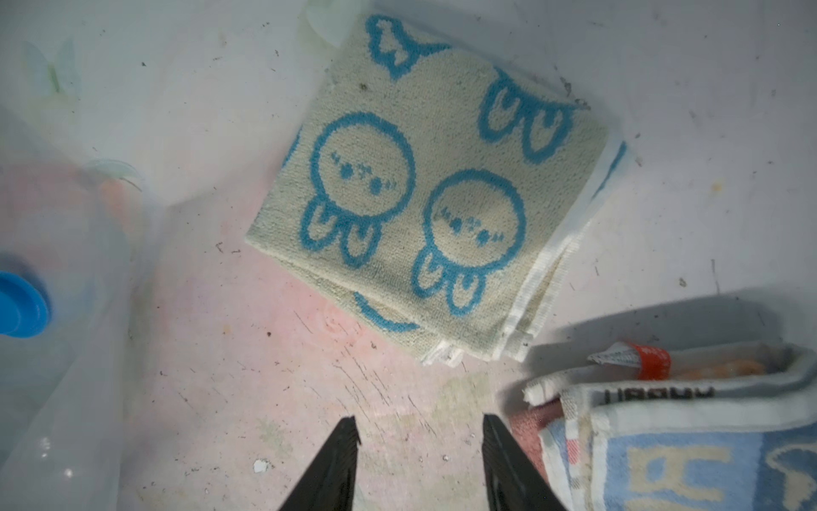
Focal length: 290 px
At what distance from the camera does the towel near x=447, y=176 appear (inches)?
5.4 inches

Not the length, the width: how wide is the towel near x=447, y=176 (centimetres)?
15.2 centimetres

